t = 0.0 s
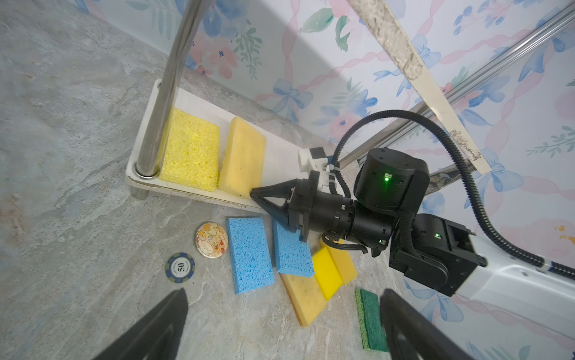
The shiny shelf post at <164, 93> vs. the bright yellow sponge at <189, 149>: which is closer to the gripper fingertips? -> shiny shelf post
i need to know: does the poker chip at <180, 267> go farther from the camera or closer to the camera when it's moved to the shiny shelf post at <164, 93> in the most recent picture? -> closer
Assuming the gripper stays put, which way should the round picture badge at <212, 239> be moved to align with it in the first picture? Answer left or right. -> right
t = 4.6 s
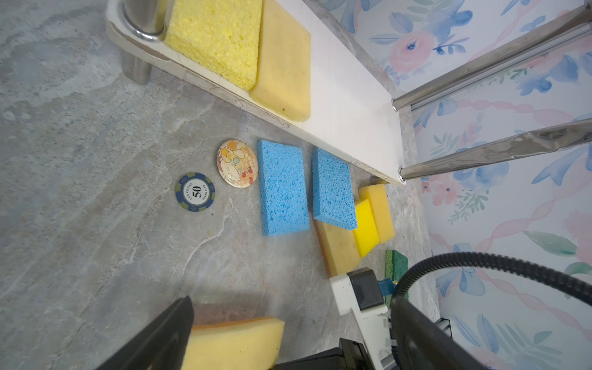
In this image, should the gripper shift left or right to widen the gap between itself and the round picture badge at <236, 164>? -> right
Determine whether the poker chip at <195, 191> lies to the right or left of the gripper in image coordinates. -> left
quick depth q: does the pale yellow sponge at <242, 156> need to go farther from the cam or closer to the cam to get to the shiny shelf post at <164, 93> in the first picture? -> closer
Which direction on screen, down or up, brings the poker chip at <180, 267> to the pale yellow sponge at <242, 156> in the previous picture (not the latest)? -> up
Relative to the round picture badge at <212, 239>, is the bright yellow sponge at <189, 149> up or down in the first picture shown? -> up
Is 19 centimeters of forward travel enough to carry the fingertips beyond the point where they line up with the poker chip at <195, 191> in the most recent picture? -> yes
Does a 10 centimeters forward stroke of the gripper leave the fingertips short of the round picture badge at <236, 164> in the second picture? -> yes
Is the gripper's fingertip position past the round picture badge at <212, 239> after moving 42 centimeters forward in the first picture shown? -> yes
